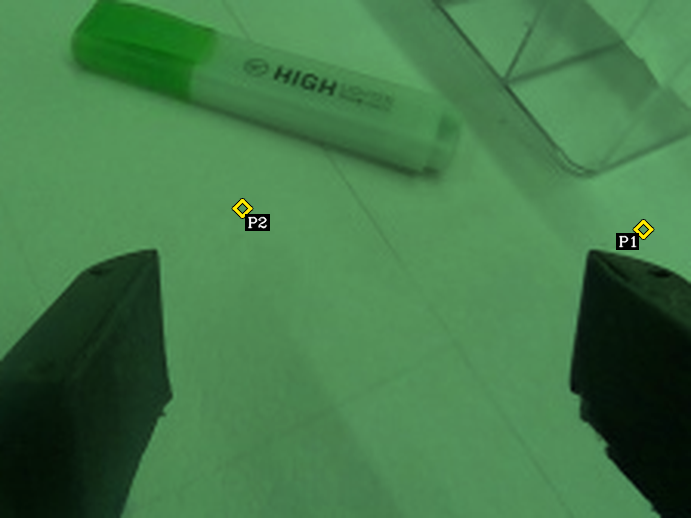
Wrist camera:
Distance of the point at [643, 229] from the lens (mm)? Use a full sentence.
From the viewpoint of this photo, the point at [643, 229] is 215 mm away.
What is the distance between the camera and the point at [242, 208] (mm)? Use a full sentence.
The distance from the camera to the point at [242, 208] is 194 mm.
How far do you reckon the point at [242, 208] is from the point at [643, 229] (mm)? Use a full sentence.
The vector from the point at [242, 208] to the point at [643, 229] has a length of 125 mm.
